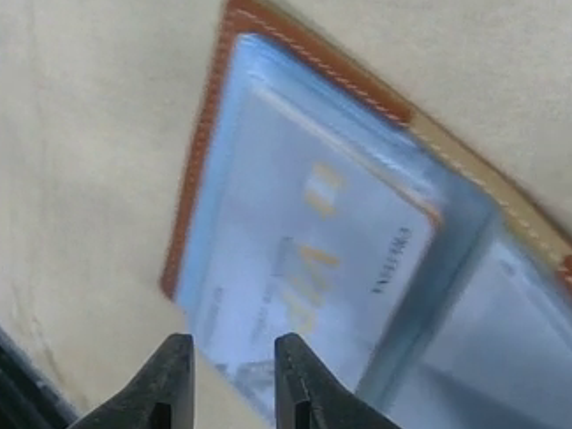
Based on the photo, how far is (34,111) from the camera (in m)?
0.295

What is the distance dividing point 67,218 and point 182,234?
0.364 ft

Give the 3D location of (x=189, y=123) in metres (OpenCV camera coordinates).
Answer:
(-0.029, -0.027, 0.208)

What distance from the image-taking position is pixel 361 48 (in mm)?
153

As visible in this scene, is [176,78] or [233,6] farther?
[176,78]

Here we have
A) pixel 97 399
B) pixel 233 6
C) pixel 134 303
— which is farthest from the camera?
pixel 97 399

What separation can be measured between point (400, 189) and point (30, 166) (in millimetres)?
227

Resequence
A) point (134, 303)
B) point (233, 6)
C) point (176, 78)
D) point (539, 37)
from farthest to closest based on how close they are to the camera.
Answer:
1. point (134, 303)
2. point (176, 78)
3. point (233, 6)
4. point (539, 37)

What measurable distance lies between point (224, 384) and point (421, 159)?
0.401 feet

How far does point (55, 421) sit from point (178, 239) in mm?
218

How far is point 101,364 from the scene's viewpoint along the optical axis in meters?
0.311

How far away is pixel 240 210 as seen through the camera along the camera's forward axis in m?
0.172

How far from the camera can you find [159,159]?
0.227 meters

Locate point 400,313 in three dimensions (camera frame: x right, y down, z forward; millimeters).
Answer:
(24, 21, 144)

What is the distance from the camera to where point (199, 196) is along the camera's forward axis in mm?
188

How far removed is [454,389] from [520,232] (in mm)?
34

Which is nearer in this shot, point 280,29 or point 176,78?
point 280,29

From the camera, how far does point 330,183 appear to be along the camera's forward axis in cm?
14.8

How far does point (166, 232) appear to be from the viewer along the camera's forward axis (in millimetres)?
234

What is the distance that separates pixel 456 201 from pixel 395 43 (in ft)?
0.120

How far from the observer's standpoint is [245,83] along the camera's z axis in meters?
0.160

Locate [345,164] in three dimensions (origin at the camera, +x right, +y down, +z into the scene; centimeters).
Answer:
(1.2, -1.0, 14.3)

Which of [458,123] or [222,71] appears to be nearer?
[458,123]
